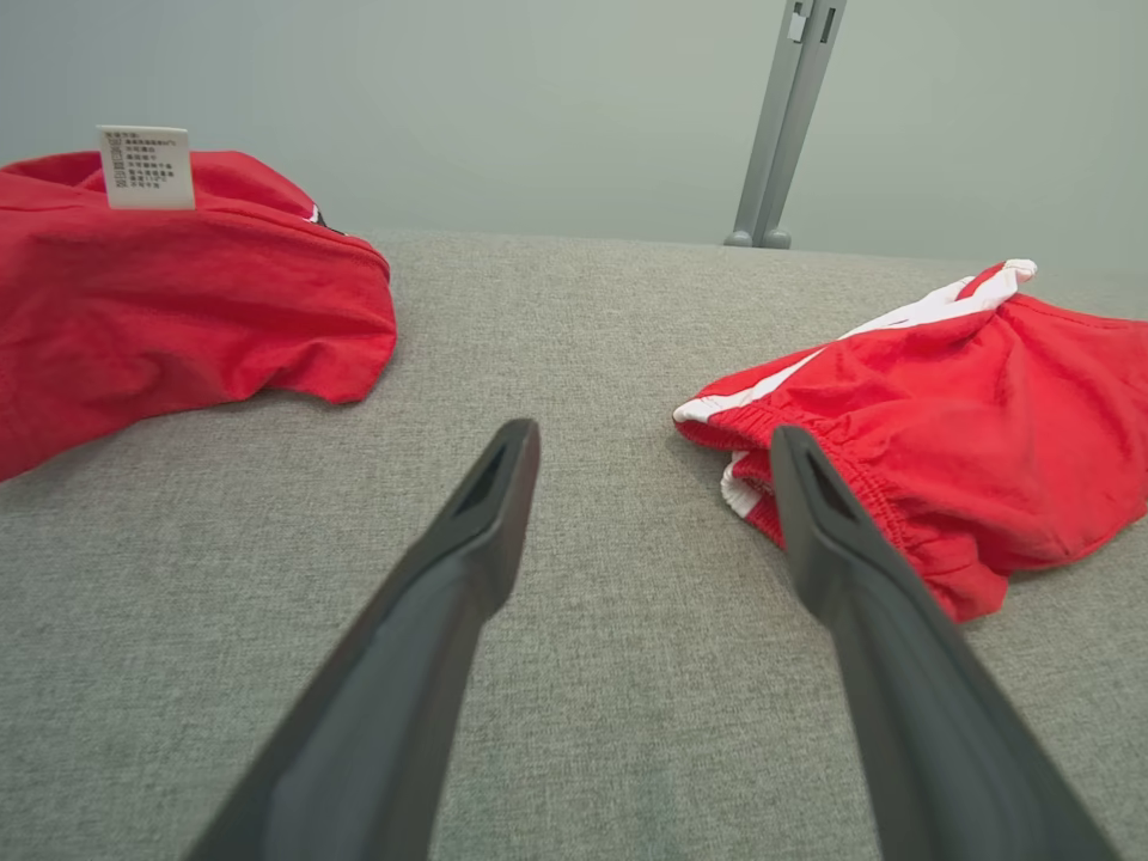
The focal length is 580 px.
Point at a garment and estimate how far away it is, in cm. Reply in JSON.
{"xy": [136, 287], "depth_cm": 19.9}
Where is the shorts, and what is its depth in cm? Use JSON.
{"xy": [948, 420], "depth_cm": 20.4}
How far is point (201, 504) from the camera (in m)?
0.201
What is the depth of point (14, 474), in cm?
18.6
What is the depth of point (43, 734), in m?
0.146
